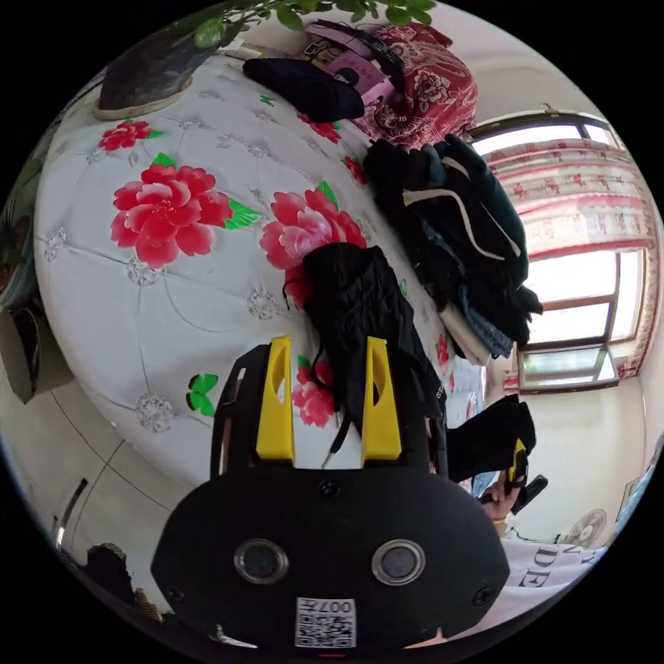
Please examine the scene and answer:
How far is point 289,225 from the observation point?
0.692ft

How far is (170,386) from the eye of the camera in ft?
0.381

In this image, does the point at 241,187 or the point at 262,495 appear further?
the point at 241,187

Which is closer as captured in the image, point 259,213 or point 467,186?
point 259,213

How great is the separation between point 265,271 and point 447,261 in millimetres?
429

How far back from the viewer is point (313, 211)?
23.8 cm

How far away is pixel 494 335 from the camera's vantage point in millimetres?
502

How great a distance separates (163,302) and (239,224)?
0.359 ft

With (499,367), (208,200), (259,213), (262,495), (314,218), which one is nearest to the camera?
(262,495)

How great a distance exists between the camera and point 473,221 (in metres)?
0.283

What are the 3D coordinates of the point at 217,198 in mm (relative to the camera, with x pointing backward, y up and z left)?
(-151, 145, 121)

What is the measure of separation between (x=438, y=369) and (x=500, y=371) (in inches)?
88.22

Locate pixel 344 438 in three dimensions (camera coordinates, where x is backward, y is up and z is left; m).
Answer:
(-0.240, -0.135, -0.015)

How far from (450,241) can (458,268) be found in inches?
4.46

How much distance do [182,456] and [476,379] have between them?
1.626 meters

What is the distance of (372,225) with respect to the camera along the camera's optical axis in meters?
0.338

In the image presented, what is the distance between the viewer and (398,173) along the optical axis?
304 millimetres

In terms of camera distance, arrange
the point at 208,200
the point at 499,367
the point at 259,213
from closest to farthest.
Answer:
the point at 208,200, the point at 259,213, the point at 499,367

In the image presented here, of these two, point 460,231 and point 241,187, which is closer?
point 241,187

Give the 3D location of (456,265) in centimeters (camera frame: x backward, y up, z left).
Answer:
(-42.6, 18.6, -32.0)

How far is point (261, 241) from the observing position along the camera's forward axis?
186 millimetres

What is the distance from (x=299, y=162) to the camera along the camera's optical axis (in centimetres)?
22.7

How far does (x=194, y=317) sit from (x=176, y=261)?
2.08 inches
